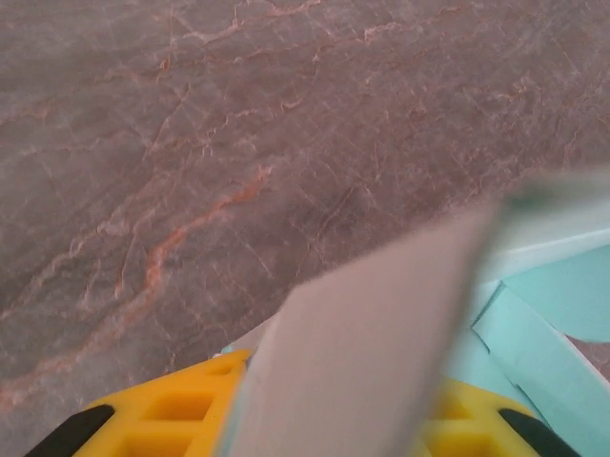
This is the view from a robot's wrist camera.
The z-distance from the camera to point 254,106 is 22.2cm.
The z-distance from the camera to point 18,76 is 18.6cm.
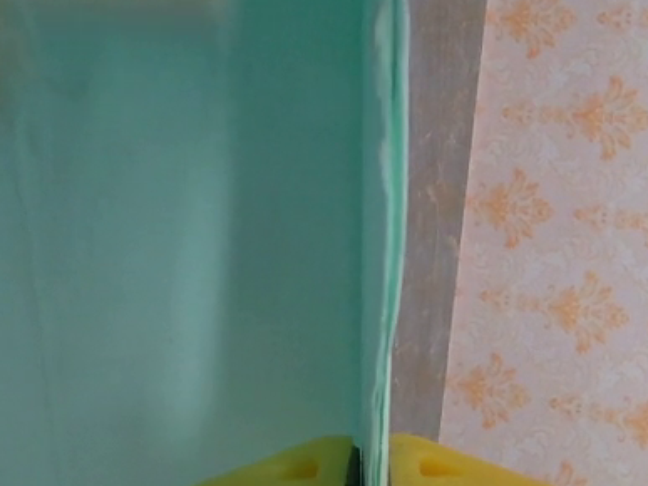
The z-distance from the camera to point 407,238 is 39.6cm.
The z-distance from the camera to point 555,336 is 48.1cm.
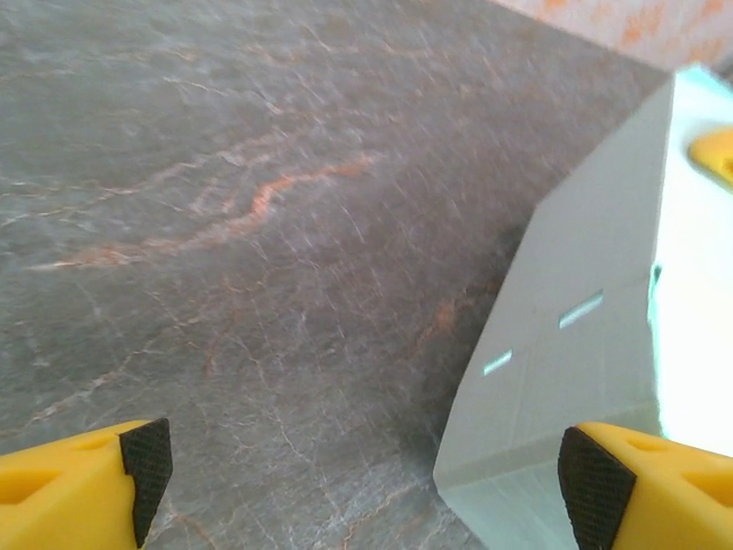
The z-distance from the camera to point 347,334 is 21.3cm.
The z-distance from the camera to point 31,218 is 17.4cm.
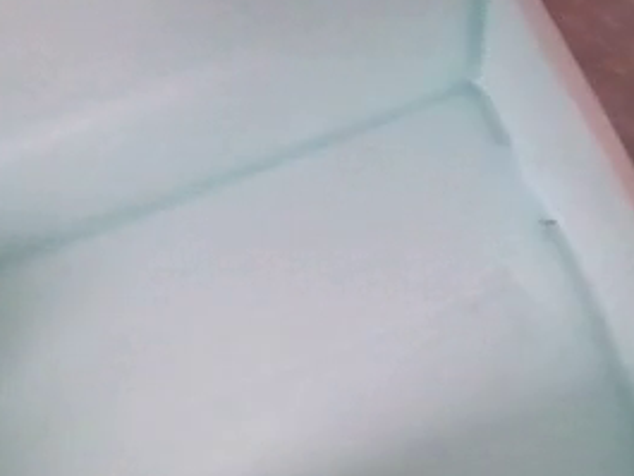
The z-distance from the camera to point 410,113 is 20.6cm.
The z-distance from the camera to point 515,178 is 19.1cm.
